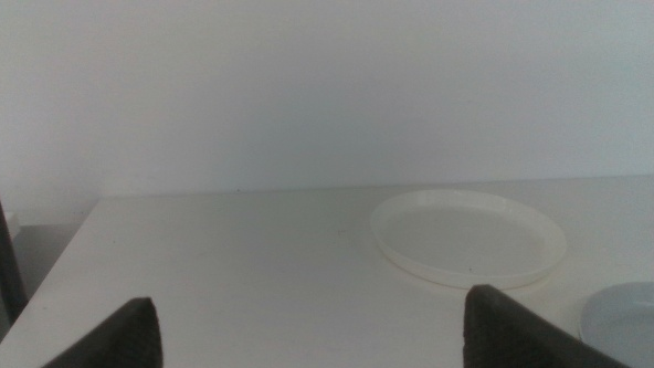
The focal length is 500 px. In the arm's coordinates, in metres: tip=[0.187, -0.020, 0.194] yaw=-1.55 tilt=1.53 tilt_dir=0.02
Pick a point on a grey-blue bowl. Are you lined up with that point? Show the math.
Grey-blue bowl: pixel (626, 315)
Spot straight below the gripper: below the image
Error right in the image ≈ 0.268 m
Error up in the image ≈ 0.244 m
Image right, in the arm's axes = (cos(yaw), sin(yaw)) = (cos(-1.55), sin(-1.55)) = (0.021, -1.000)
Image up, in the arm's axes = (-sin(yaw), cos(yaw)) = (1.000, 0.021)
Move = error right × image right + error up × image up = 0.268 × (0.021, -1.000) + 0.244 × (1.000, 0.021) = (0.250, -0.263) m
Goal = tip + move = (0.187, -0.020) + (0.250, -0.263) = (0.437, -0.283) m
Distance to move = √(0.250² + (-0.263)²) = 0.363 m
Lined up (within 0.02 m)? 0.363 ≥ 0.02, so no
